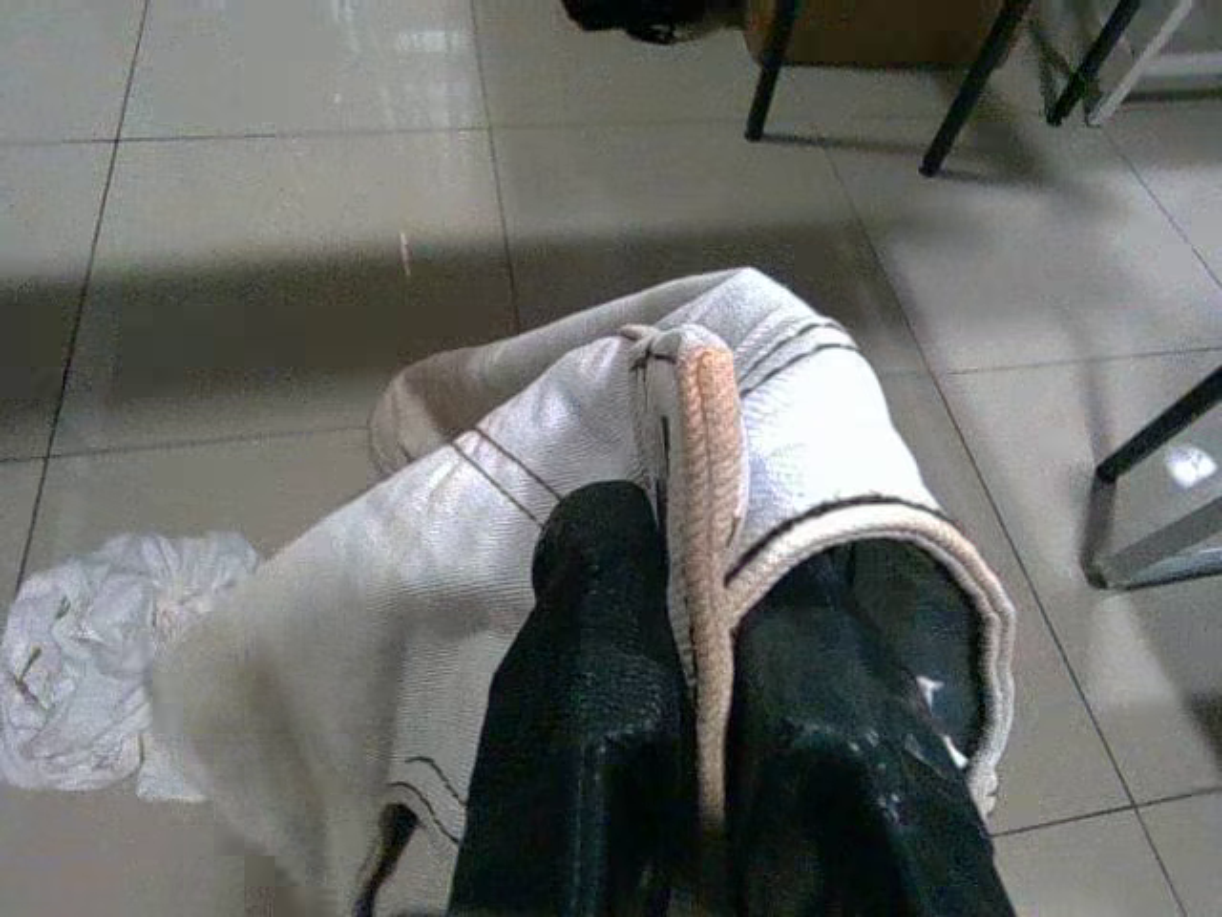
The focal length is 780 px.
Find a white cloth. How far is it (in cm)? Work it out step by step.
Pixel: (90, 619)
Endpoints: (114, 781), (134, 536)
Size in the image = √((134 - 114)² + (781 - 536)²) = 246 px
True size ≈ 23.4 cm
Distance = focal length × true size / size in the image = 780 × 23.4 / 246 = 74.2 cm
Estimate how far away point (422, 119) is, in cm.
114.6
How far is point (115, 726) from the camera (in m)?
0.693
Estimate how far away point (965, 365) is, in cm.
102.3
